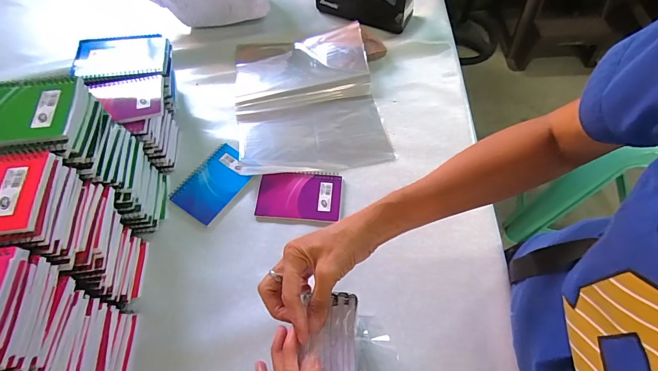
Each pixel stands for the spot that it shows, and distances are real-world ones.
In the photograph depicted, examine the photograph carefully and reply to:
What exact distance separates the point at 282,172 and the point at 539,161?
0.365 meters

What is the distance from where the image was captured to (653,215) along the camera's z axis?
0.749ft

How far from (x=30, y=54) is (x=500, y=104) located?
1.841 m

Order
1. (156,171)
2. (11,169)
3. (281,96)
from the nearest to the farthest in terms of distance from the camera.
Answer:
(11,169) → (156,171) → (281,96)

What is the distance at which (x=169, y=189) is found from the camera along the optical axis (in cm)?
59.5

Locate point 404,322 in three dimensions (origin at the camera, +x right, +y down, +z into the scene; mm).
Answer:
(101, 184, 478)

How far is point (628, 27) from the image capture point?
209.1 cm

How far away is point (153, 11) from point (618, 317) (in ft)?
3.003

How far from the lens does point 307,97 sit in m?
0.673

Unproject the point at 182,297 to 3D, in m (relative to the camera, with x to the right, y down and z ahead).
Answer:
(-0.206, 0.156, 0.496)

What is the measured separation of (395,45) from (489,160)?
46.3 centimetres

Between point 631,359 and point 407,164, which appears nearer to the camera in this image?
point 631,359

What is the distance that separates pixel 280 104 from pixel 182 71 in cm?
21.9

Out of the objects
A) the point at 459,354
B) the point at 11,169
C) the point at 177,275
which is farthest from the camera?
the point at 177,275

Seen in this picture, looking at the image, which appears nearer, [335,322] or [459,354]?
[335,322]

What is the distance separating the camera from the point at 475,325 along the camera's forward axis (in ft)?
1.557

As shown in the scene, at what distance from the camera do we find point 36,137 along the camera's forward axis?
35.9 centimetres

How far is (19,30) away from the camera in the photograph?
821mm

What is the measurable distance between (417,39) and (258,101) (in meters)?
0.365

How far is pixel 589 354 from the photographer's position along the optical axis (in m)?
0.275

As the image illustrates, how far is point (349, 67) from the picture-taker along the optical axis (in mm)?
692

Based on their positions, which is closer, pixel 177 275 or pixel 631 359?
pixel 631 359

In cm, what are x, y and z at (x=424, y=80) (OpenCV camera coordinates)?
(18.8, -20.7, 69.9)
